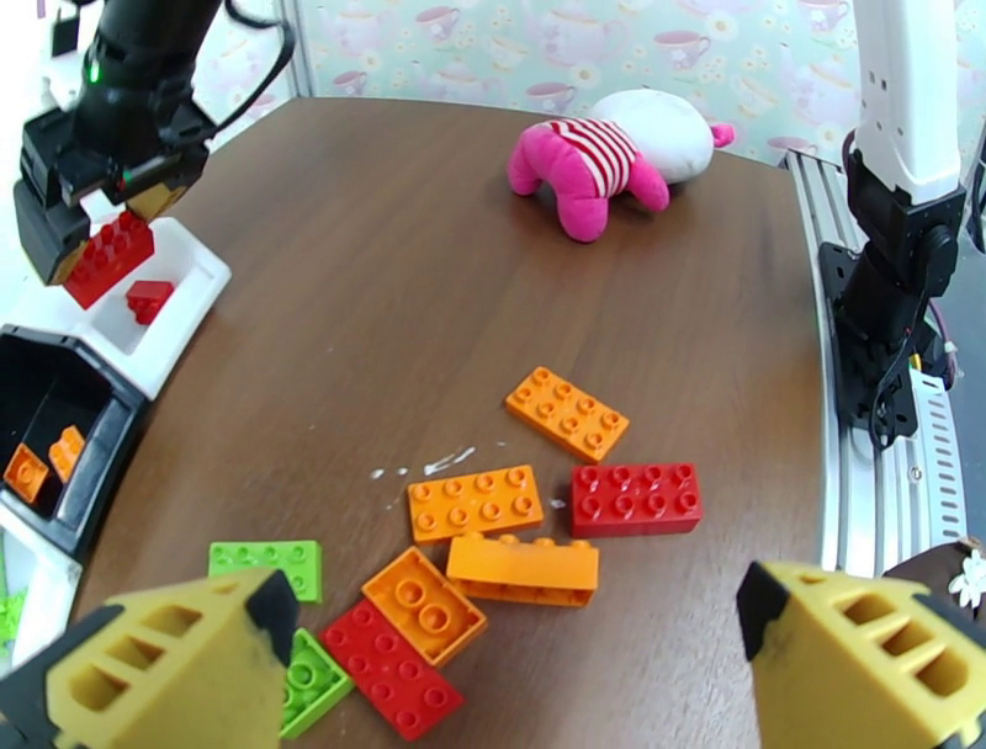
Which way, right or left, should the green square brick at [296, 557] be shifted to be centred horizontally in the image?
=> Right.
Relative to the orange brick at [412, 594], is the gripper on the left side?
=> No.
